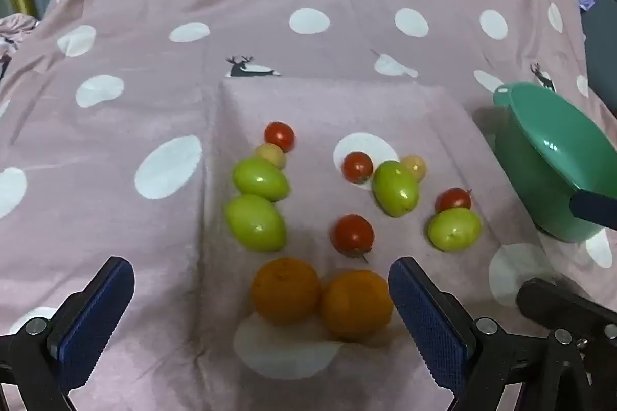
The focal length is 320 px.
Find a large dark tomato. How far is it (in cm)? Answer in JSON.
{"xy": [457, 197], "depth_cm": 23.5}
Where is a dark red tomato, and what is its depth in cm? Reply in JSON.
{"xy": [278, 132], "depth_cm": 28.9}
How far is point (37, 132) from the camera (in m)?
0.314
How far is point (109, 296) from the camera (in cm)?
8.4
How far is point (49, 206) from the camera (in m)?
0.246
